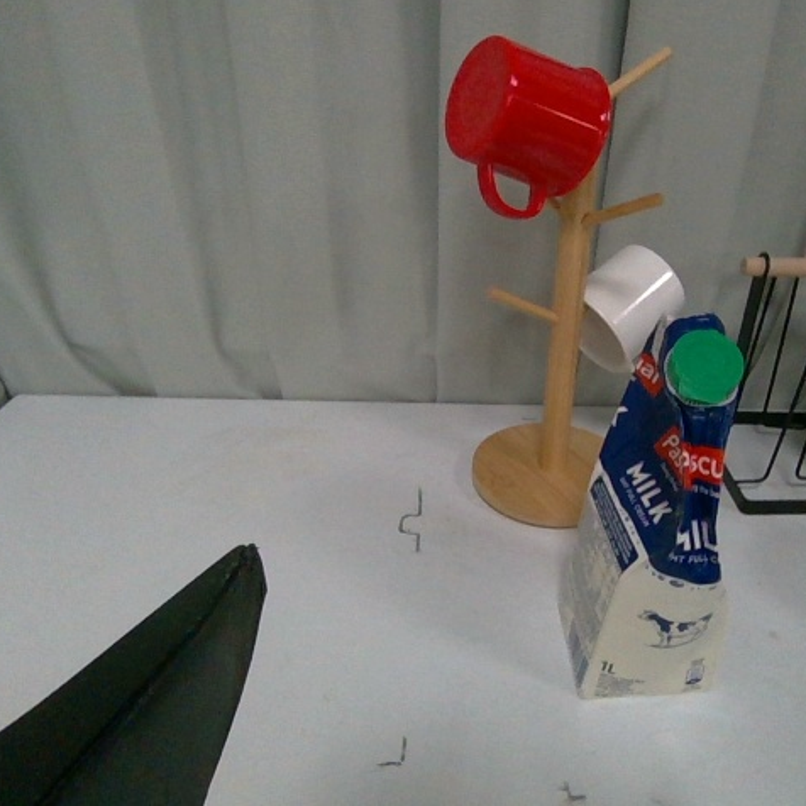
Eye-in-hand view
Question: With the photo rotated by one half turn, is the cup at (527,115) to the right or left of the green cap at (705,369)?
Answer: right

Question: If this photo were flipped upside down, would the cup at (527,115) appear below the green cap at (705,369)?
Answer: yes

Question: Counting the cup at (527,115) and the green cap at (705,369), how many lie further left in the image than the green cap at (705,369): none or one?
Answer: one

